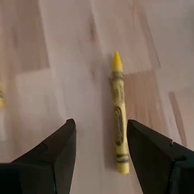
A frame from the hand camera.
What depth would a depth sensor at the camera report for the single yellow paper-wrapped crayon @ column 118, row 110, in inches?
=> about 5.2 in
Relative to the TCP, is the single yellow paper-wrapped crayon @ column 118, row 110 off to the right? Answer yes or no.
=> yes
